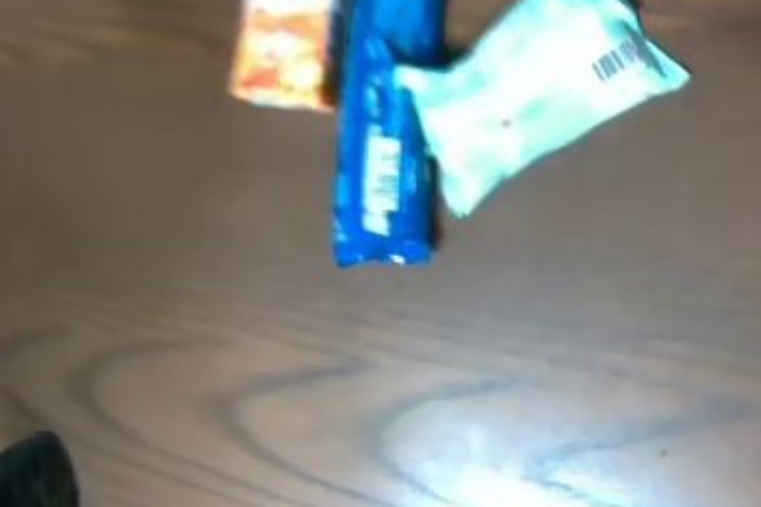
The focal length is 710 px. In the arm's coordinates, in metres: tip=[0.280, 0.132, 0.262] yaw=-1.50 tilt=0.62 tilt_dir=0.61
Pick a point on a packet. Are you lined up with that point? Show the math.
Packet: at (562, 66)
Where the gripper would land if lowered vertically: (601, 336)
Gap right in the picture ≈ -0.011 m
Gap up in the picture ≈ 0.126 m
Picture right, in the arm's axes = (cos(yaw), sin(yaw)) = (cos(-1.50), sin(-1.50)) = (0.071, -0.997)
Picture up, in the arm's axes = (-sin(yaw), cos(yaw)) = (0.997, 0.071)
Move = gap right * picture right + gap up * picture up = -0.011 * (0.071, -0.997) + 0.126 * (0.997, 0.071) = (0.125, 0.020) m
Target = tip + move = (0.280, 0.132) + (0.125, 0.020) = (0.405, 0.152) m
Length of the move = sqrt(0.125^2 + 0.020^2) = 0.127 m
Lined up (within 0.02 m)? 0.127 >= 0.02, so no
